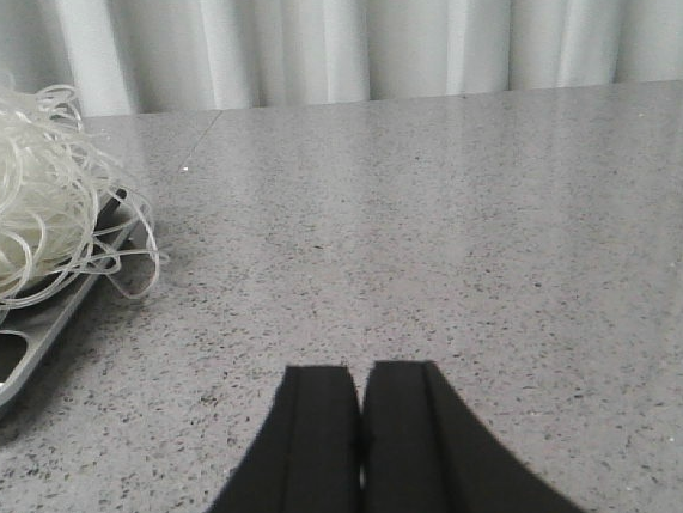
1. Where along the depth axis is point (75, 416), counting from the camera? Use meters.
Around 0.24 m.
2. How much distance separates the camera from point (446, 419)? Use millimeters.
Around 87 mm.
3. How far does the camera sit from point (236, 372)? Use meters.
Around 0.26 m.
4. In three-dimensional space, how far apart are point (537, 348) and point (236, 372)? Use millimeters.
Around 133 mm.
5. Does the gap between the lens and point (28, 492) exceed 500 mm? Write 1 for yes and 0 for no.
0
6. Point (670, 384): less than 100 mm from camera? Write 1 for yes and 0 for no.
0
